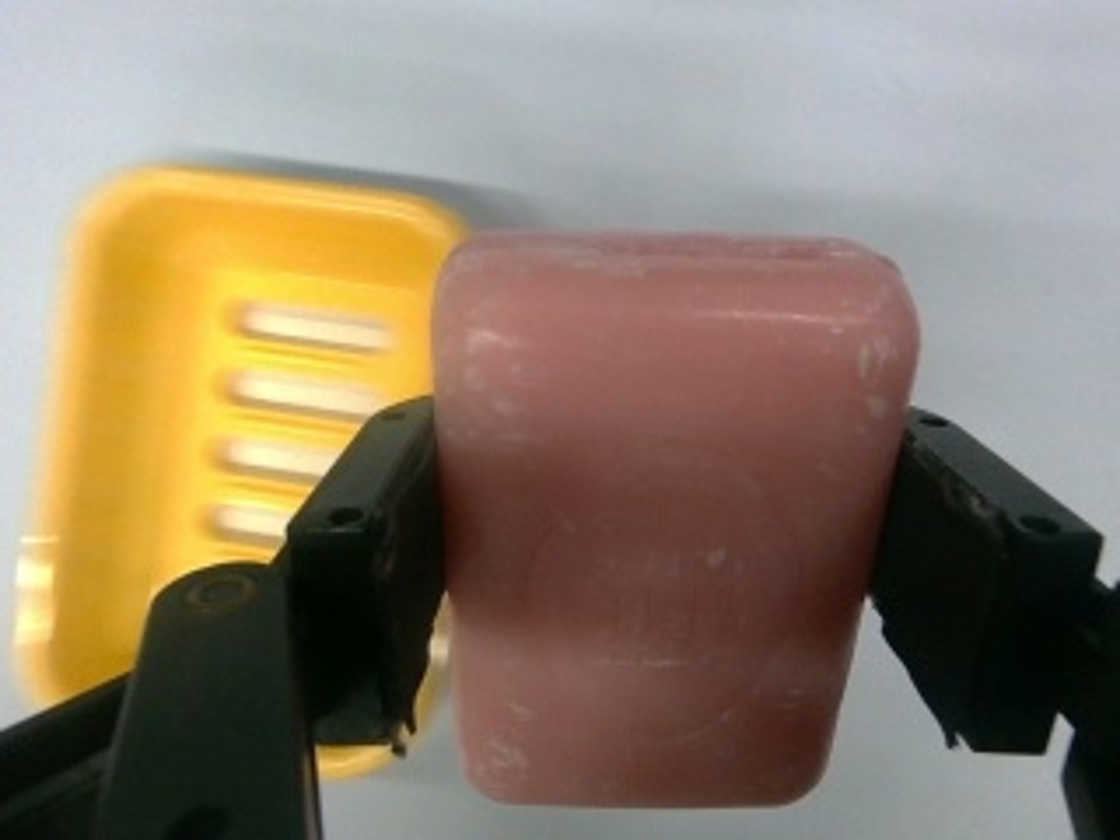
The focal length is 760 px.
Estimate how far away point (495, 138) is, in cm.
20.0
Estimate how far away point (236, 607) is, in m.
0.06
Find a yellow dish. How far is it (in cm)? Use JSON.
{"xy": [250, 299], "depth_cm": 19.2}
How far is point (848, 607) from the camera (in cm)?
8.3
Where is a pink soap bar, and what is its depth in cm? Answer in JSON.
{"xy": [673, 372], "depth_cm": 7.0}
